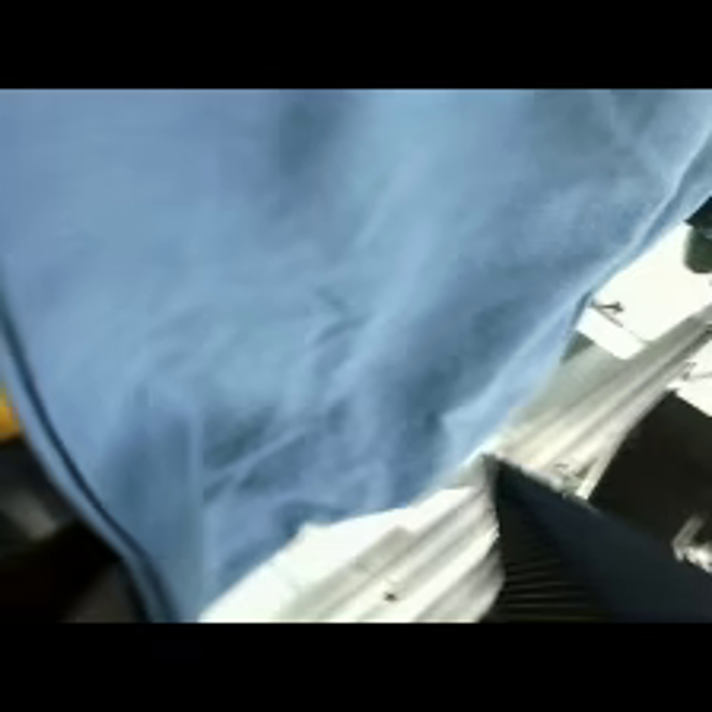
Need depth of the point at (691, 462) from the camera. [centimetres] Return JSON.
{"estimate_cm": 55.6}

How far back from the lens is the point at (665, 443), in centimetres? Return JSON.
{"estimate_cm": 55.9}

Say how far the point at (691, 462) is from the point at (700, 367). [centimetres] Return JSON.
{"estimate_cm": 7.2}

What's the depth of the point at (700, 367) in this frame, in centimetres? Return JSON.
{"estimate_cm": 57.0}

